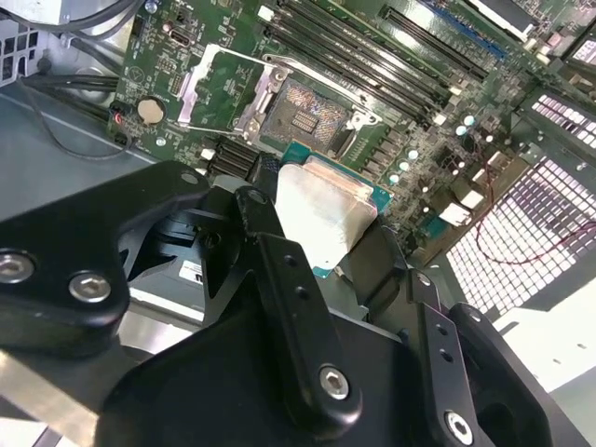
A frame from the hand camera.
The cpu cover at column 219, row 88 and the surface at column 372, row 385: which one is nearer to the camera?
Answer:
The surface at column 372, row 385 sits closer.
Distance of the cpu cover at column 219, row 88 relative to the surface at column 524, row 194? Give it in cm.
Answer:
Somewhere around 24.7 centimeters.
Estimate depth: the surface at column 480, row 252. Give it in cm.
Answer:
That's 29.4 centimeters.
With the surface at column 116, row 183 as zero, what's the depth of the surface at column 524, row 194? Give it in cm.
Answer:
That's about 19.0 centimeters.
